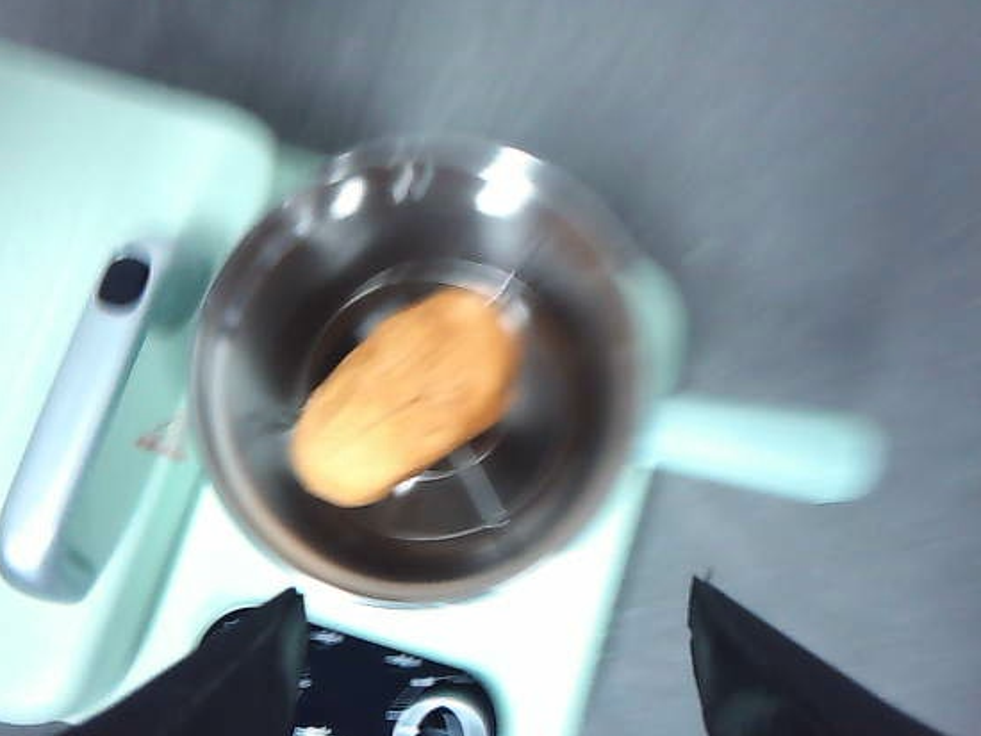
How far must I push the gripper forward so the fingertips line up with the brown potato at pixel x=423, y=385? 147 mm.
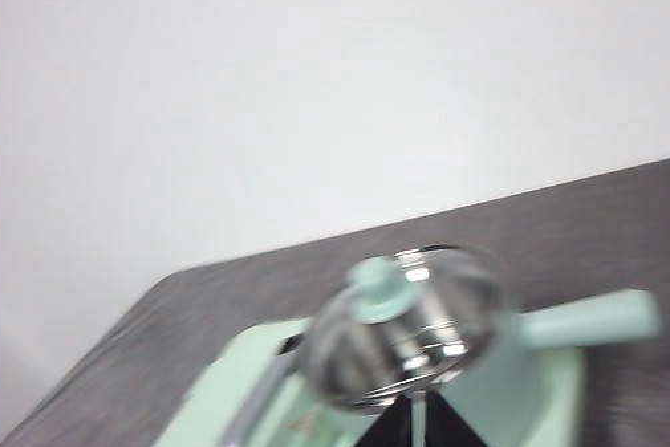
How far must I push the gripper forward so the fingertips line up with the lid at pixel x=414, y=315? 261 mm.
